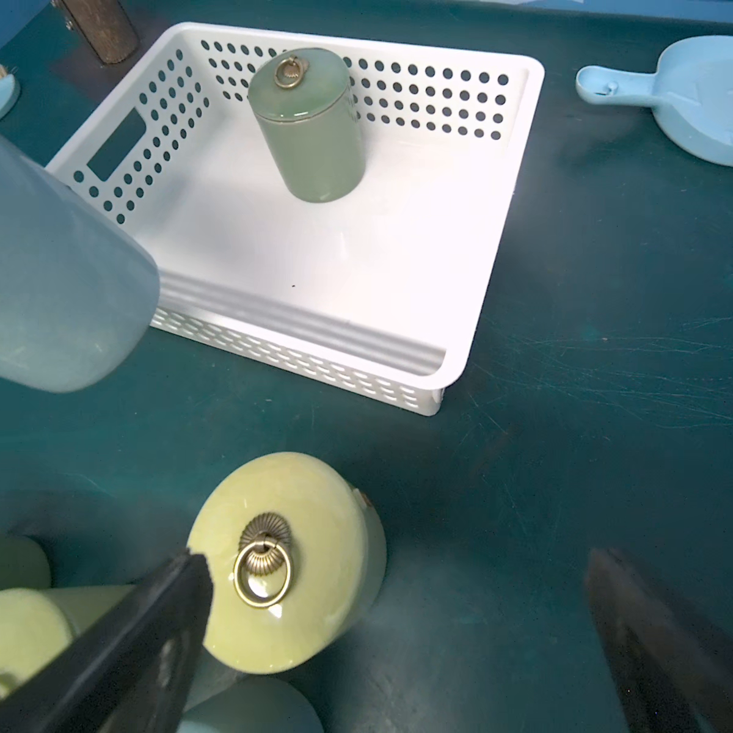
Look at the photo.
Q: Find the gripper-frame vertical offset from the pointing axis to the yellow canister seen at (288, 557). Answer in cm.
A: 6.1 cm down
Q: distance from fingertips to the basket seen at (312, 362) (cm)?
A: 18.1 cm
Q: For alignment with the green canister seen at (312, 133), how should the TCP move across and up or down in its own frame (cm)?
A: 6.3 cm to the left, 8.6 cm up
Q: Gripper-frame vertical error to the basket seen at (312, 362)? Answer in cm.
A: 3.6 cm down
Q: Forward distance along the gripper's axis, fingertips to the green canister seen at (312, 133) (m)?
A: 0.290 m
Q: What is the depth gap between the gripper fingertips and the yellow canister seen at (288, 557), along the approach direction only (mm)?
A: 54 mm
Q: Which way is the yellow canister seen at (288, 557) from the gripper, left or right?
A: left
